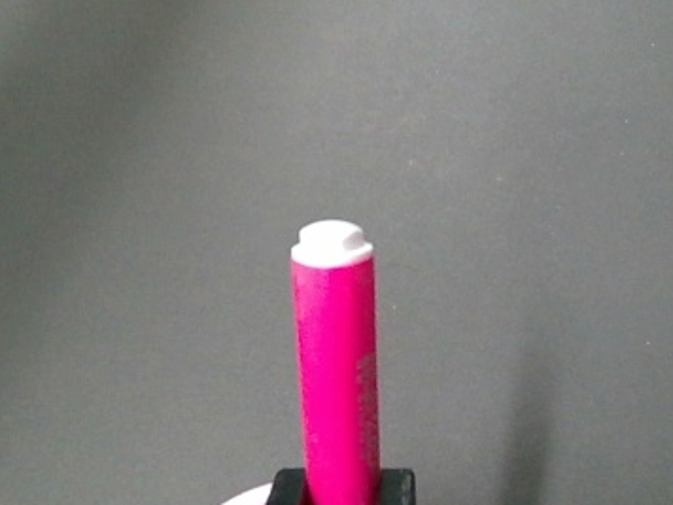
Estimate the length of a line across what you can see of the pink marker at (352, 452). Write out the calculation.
Physical size ≈ 1.4 cm
Opposite edges: (305, 454), (379, 451)
Apparent size = √((379 - 305)² + (454 - 451)²) = 74 px
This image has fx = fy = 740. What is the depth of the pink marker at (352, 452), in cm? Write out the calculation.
Distance = focal length · physical size / apparent size = 740 · 1.4 / 74 = 14.0 cm
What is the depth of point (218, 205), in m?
0.365
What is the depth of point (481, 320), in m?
0.316
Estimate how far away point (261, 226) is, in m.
0.355
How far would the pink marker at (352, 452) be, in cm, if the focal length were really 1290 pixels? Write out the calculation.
Distance = focal length · physical size / apparent size = 1290 · 1.4 / 74 = 24.4 cm
